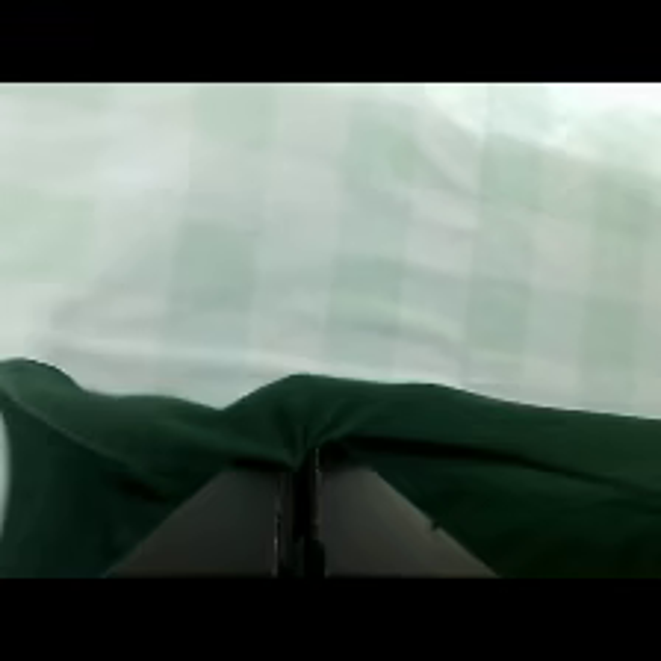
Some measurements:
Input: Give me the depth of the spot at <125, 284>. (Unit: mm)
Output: 319
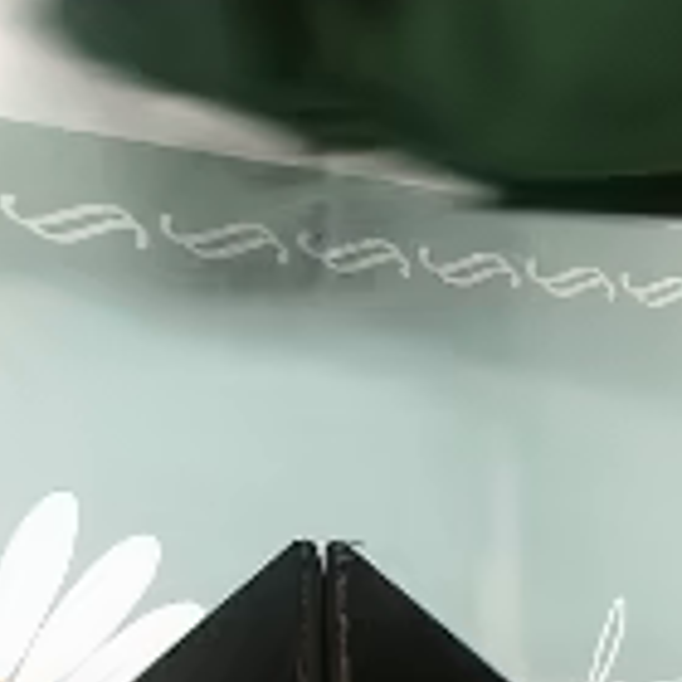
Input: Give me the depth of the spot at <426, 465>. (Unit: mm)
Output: 295
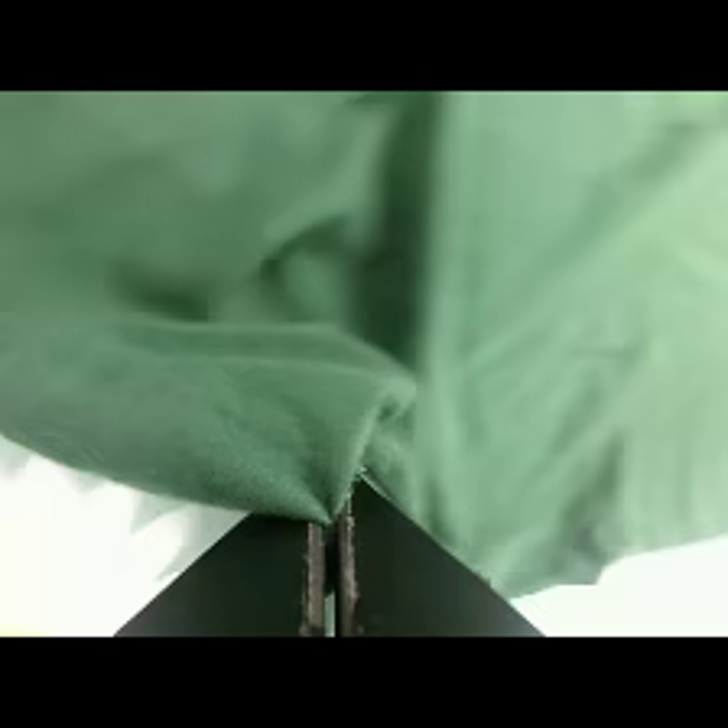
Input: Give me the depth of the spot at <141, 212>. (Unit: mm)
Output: 191
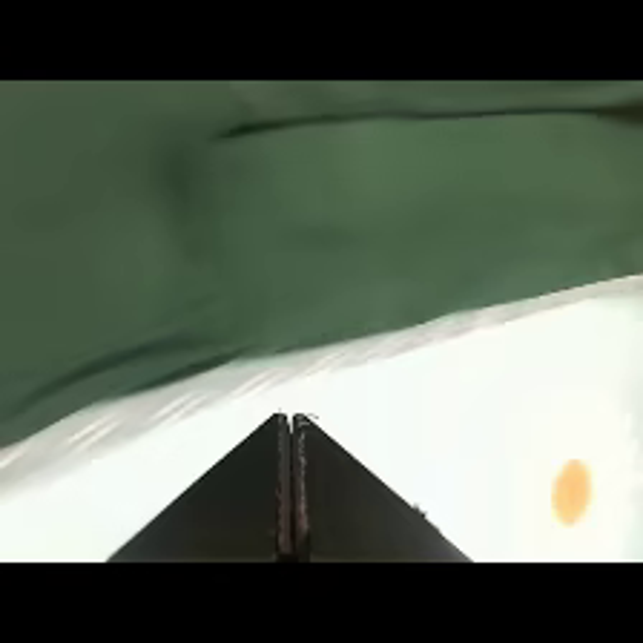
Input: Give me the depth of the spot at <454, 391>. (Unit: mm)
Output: 352
